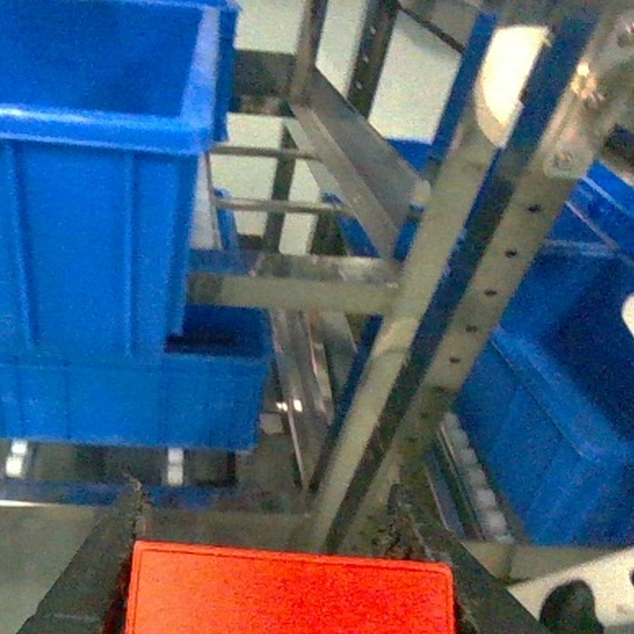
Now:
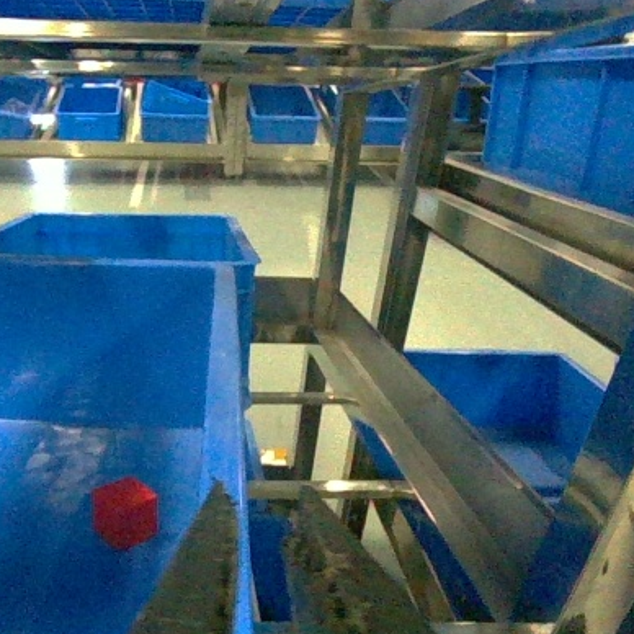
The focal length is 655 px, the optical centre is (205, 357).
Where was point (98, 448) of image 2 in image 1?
hidden
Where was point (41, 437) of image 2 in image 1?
hidden
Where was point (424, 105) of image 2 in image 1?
out of view
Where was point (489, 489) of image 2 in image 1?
[399, 191]
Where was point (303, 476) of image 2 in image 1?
[272, 243]
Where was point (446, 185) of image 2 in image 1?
out of view
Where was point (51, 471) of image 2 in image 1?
hidden
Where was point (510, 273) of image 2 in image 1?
[448, 31]
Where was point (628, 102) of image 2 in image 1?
out of view
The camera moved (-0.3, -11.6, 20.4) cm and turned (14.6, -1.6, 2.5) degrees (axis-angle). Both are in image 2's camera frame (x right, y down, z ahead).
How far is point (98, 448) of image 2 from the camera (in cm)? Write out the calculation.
In image 1: hidden, so can't triangulate
Depth by eye ≈ 62.5 cm
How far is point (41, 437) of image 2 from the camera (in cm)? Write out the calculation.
In image 1: hidden, so can't triangulate
Depth by eye ≈ 64.1 cm
